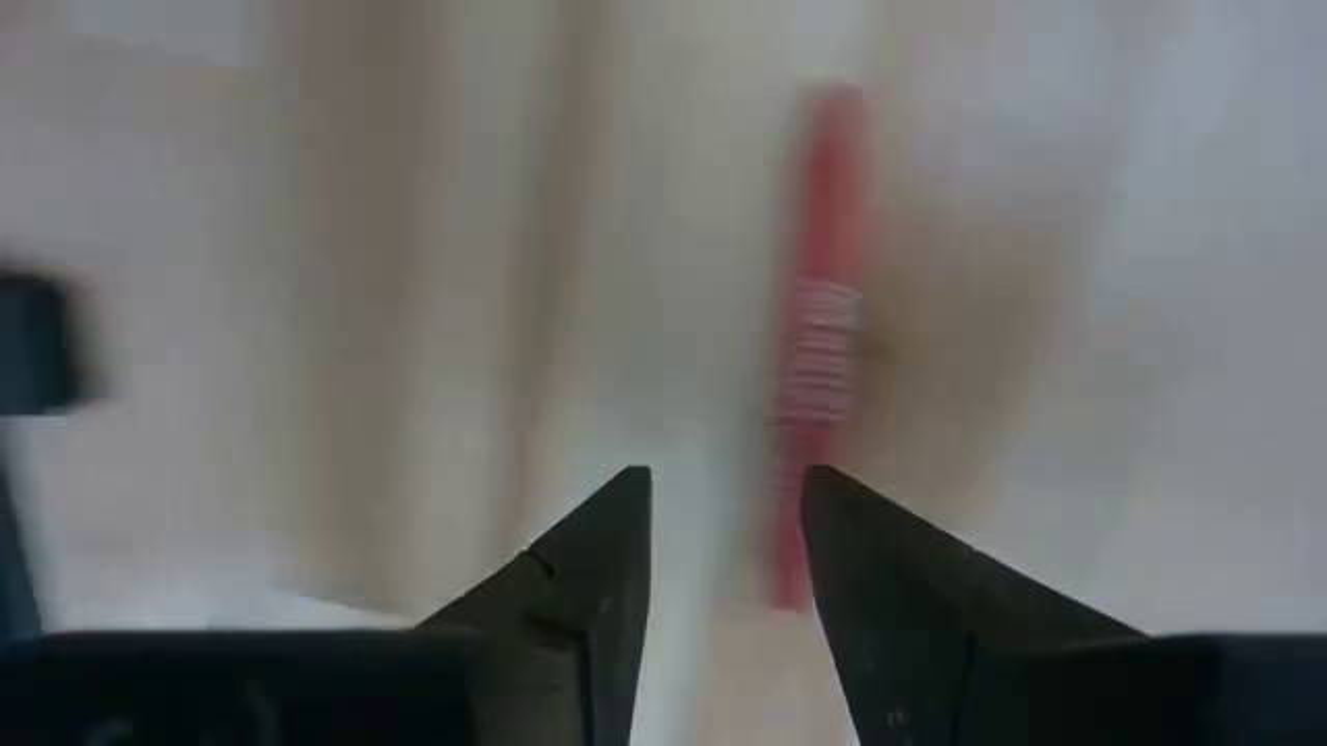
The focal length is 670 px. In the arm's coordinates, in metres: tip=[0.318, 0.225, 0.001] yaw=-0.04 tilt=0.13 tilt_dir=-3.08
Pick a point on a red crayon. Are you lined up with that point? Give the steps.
Red crayon: pixel (815, 415)
Spot straight below the gripper: (730, 456)
Offset right in the image: about 0.014 m
Offset up in the image: about 0.009 m
Image right, in the arm's axes = (cos(yaw), sin(yaw)) = (cos(-0.04), sin(-0.04)) = (0.999, -0.040)
Image up, in the arm's axes = (-sin(yaw), cos(yaw)) = (0.040, 0.999)
Move = offset right * image right + offset up * image up = 0.014 * (0.999, -0.040) + 0.009 * (0.040, 0.999) = (0.014, 0.008) m
New position = tip + move = (0.318, 0.225) + (0.014, 0.008) = (0.332, 0.233) m
Length of the move = sqrt(0.014^2 + 0.008^2) = 0.016 m
Lined up (within 0.02 m)? 0.016 < 0.02, so yes
